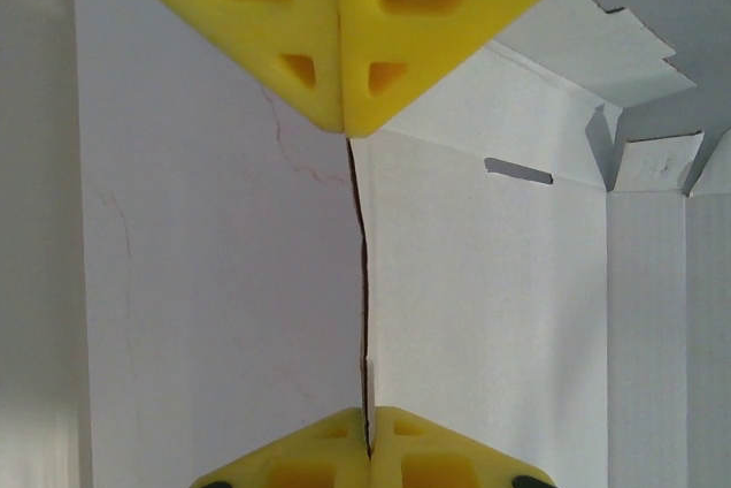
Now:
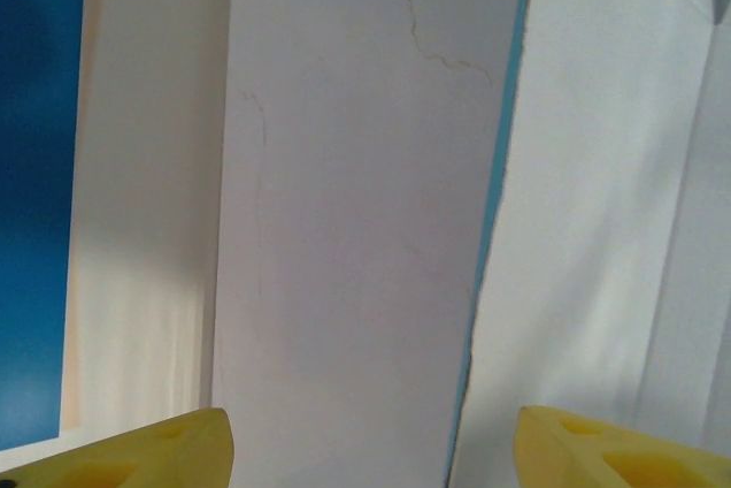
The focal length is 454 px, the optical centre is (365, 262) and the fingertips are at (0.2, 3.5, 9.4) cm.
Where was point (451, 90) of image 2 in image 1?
[325, 208]
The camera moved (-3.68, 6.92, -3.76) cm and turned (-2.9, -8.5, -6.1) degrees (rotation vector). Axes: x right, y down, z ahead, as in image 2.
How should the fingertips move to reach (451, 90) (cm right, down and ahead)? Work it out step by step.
Match in image 1: (325, 208)
Lens distortion: small
Corrected for the turn = (325, 208) rotated by (2.9, 8.5, 6.1) degrees = (400, 184)
Disparity in y = 184 - 90 = 94 px
Pixels from centre = 184 - 262 = -78 px
Depth = (focal length × move down - pixels from centre × move ahead) / disparity = (454 × 6.92 - (-78) × (-3.76)) / 94 = (3141.68 - 293.28) / 94 = 2848.4 / 94 = 30.3 cm
Right of the camera = (x - centre x) × depth / focal length = (451 - 365) × 30.3 / 454 = 5.7 cm
Down from the camera = (y - centre y) × depth / focal length = (90 - 262) × 30.3 / 454 = -11.5 cm
Offset = (right, down, depth) - fingertips = (5.7, -11.5, 30.3) - (0.2, 3.5, 9.4) = (5.5, -15.0, 20.9) cm
If I closed now, would that point be between the fingertips? no
